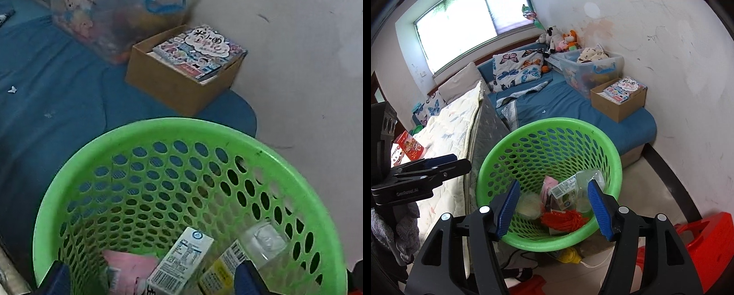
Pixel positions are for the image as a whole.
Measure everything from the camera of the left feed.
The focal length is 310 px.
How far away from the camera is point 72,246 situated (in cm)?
26.7

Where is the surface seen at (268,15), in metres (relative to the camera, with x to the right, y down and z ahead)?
(0.239, -0.357, 0.776)

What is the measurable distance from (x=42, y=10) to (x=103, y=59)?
16.85 inches

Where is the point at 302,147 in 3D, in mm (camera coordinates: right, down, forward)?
(345, -7, 856)

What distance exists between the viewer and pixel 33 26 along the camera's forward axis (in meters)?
0.910

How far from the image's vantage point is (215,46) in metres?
0.852

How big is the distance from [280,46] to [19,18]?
33.84 inches

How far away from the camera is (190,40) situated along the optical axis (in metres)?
0.860

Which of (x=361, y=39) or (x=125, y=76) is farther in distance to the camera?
(x=125, y=76)

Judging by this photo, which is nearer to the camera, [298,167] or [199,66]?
[199,66]

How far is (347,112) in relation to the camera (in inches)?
28.81

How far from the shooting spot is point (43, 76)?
2.404 ft

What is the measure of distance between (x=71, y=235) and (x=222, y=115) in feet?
2.072

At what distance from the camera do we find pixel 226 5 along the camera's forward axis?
0.846m

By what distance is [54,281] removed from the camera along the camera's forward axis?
0.092 metres

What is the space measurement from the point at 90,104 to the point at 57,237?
21.02 inches

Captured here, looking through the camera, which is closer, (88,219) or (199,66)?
(88,219)
